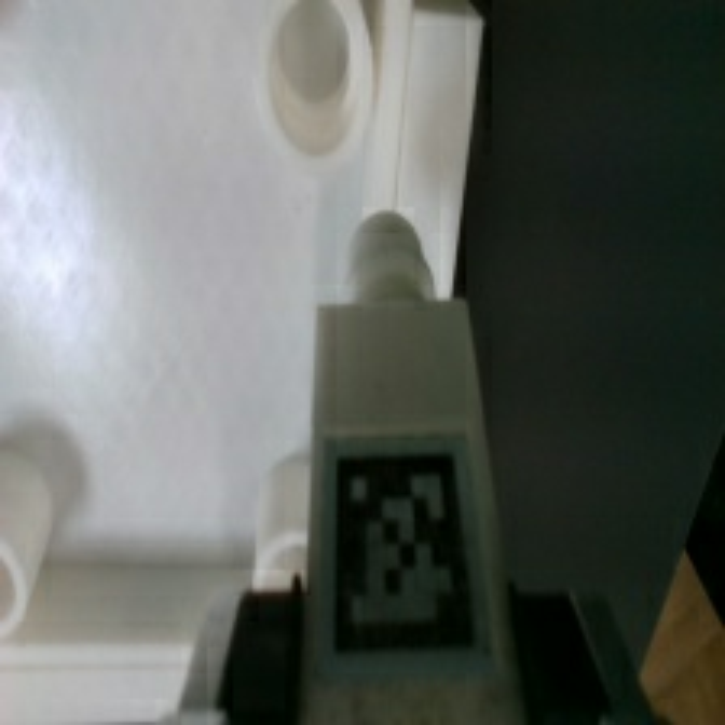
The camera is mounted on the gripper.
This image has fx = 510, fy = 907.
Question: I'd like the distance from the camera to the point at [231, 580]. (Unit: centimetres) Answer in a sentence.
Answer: In this image, the depth of the point at [231, 580] is roughly 22.3 cm.

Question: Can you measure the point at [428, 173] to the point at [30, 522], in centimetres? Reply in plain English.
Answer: Straight-line distance, the point at [428, 173] to the point at [30, 522]: 16.6 cm.

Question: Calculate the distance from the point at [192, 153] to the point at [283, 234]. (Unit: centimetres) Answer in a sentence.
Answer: The distance of the point at [192, 153] from the point at [283, 234] is about 3.4 cm.

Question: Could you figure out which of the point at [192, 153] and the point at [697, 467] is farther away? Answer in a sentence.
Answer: Of the point at [192, 153] and the point at [697, 467], the one sitting further away is the point at [697, 467].

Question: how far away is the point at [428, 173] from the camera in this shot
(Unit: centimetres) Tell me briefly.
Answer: The camera depth at the point at [428, 173] is 15.7 cm.

